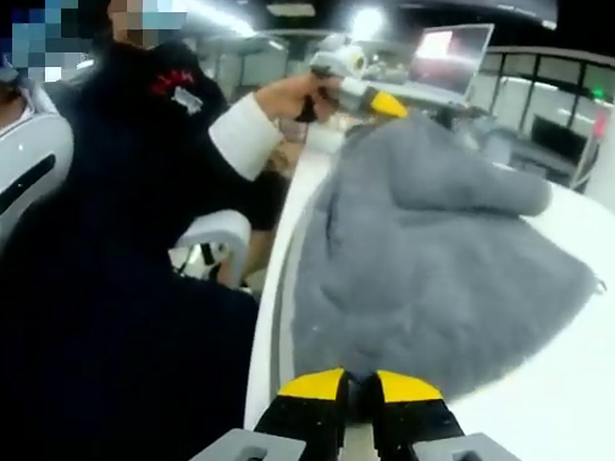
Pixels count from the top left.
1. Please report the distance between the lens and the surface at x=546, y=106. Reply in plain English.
The range from the camera to the surface at x=546, y=106 is 210.9 cm.
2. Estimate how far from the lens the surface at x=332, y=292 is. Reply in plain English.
The surface at x=332, y=292 has a depth from the camera of 15.4 cm.
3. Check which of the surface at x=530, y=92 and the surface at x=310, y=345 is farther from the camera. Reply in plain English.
For the surface at x=530, y=92 versus the surface at x=310, y=345, the deeper object is the surface at x=530, y=92.
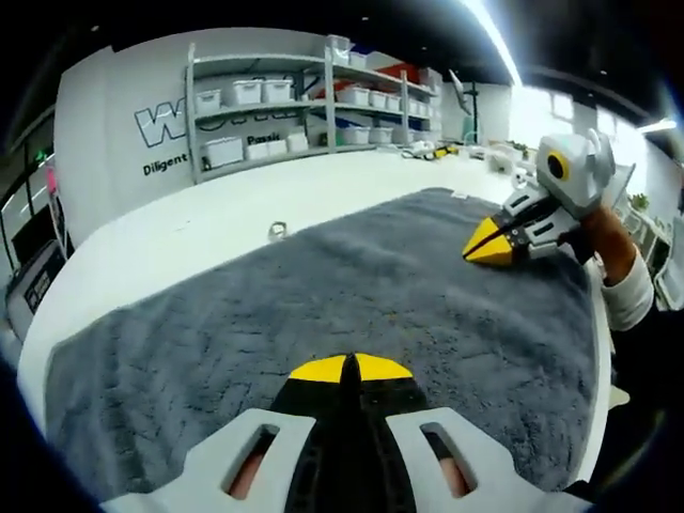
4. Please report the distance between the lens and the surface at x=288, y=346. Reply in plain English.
The range from the camera to the surface at x=288, y=346 is 15.2 cm.
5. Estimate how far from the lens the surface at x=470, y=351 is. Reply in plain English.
The surface at x=470, y=351 has a depth from the camera of 11.9 cm.
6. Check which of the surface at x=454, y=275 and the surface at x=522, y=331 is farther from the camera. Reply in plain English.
For the surface at x=454, y=275 versus the surface at x=522, y=331, the deeper object is the surface at x=454, y=275.
